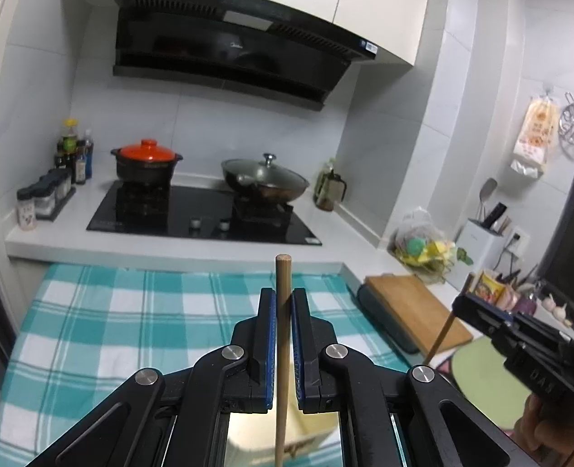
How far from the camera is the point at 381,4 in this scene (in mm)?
692

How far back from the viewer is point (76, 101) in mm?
797

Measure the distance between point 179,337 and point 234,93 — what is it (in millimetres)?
951

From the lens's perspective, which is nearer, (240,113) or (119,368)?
(119,368)

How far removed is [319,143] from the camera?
1285 millimetres

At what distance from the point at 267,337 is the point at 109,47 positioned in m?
1.221

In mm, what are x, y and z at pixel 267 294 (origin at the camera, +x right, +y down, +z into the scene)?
(-8, 25, 113)

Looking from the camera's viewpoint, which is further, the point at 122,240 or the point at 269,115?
the point at 269,115

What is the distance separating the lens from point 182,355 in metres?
0.474

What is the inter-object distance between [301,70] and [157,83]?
1.870 ft

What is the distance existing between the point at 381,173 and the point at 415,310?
0.576 metres

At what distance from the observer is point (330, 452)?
362mm

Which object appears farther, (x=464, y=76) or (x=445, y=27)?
(x=464, y=76)

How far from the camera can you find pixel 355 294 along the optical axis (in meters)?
0.805

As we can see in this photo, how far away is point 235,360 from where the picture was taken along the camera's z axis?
3.00 inches

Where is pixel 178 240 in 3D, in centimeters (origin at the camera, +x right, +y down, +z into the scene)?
(-29.8, 2.2, 73.3)

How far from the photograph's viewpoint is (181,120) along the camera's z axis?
3.351 ft

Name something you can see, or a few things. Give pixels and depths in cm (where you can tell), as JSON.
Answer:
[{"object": "wooden chopstick", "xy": [281, 360]}, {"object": "teal checked tablecloth", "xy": [110, 333], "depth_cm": 45.2}, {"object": "cream utensil box", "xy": [264, 446]}]
